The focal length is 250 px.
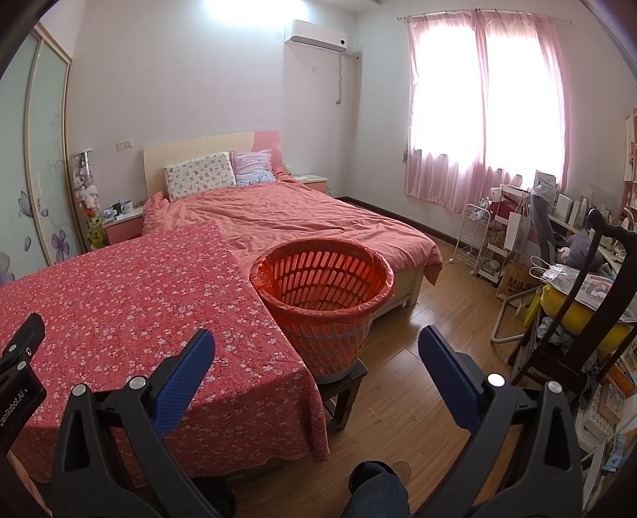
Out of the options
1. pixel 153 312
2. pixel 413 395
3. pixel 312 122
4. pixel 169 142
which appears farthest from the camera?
pixel 312 122

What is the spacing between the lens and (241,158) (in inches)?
86.96

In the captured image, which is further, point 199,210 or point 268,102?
point 268,102

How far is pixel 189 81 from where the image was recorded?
167.7 centimetres

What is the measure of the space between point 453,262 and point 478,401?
7.197 feet

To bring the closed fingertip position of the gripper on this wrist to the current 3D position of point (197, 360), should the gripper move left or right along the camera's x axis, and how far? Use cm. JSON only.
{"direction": "left", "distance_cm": 5.2}

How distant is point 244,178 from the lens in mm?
2189

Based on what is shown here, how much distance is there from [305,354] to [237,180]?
2101 mm

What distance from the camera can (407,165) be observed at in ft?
7.883

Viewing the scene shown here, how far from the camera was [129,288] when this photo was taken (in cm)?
36.2

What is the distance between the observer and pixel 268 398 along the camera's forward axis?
243 mm

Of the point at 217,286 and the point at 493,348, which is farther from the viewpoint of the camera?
the point at 493,348

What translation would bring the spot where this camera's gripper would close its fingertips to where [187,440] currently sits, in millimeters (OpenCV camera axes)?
(-155, 176, 71)

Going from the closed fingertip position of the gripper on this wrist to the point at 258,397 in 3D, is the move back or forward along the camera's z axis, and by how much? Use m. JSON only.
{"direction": "forward", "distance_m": 0.104}

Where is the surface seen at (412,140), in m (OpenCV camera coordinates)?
(1.003, -1.270, 2.259)

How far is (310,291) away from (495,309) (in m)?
1.464

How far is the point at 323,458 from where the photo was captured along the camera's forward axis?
1.252ft

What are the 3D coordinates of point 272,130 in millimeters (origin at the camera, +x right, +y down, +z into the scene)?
(-507, -1429, 2419)

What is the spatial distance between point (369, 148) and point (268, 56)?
168.7 cm

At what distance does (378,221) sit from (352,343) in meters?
1.081

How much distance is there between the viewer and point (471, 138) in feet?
5.608

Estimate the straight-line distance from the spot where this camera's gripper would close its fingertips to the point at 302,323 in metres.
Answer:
0.237

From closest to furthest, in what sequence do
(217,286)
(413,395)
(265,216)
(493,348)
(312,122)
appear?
(217,286) < (413,395) < (493,348) < (265,216) < (312,122)

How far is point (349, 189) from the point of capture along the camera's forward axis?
3314 mm

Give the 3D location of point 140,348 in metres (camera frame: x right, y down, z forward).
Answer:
(-0.238, 0.118, 0.251)

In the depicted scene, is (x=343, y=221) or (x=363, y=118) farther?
(x=363, y=118)

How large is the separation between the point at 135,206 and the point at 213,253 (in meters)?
2.108
